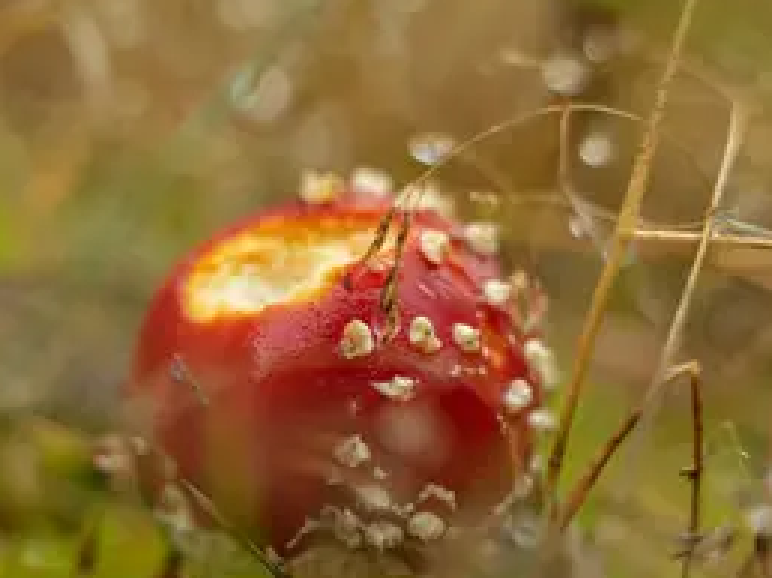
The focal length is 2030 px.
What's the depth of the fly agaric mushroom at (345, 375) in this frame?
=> 21.4 cm.
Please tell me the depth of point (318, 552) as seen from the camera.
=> 22.1 cm.
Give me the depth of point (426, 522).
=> 21.6 cm.
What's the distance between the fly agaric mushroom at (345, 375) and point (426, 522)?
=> 1.8 cm.
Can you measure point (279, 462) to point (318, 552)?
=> 1.2 cm.
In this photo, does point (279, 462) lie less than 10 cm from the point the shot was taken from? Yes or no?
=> No.
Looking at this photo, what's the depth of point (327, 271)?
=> 22.0 cm.
